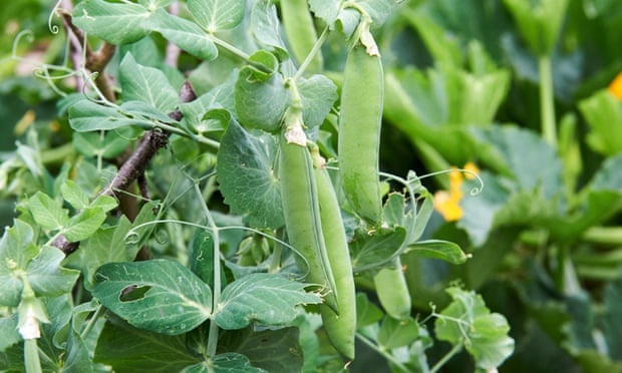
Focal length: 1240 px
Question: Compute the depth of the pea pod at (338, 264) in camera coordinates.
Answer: 19.7in, roughly.

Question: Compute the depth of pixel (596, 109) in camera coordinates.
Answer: 44.6in, roughly.

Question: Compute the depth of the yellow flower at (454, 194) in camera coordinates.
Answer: 42.6in, roughly.

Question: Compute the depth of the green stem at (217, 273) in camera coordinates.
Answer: 19.8in, roughly.

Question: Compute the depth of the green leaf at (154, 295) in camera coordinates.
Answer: 19.4in, roughly.

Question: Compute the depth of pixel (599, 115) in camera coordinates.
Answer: 44.7in, roughly.

